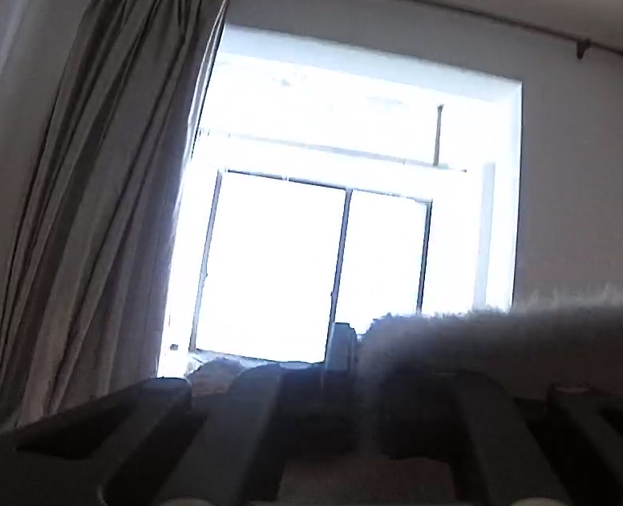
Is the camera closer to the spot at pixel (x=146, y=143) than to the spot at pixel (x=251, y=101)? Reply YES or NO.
YES
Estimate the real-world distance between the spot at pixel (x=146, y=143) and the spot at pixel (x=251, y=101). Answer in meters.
1.22
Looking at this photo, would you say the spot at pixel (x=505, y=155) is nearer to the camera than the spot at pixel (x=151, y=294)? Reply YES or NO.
NO
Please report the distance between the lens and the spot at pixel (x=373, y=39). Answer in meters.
2.16
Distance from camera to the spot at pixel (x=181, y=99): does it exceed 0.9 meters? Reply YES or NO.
YES
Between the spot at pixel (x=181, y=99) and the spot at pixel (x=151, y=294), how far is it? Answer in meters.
0.71
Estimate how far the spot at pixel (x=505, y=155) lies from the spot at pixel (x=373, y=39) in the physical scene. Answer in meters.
0.72
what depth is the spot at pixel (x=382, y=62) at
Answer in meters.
2.21
